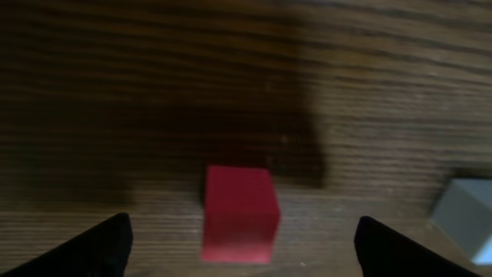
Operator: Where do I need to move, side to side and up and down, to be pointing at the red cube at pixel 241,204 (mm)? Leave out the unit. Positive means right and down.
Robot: 0, -17
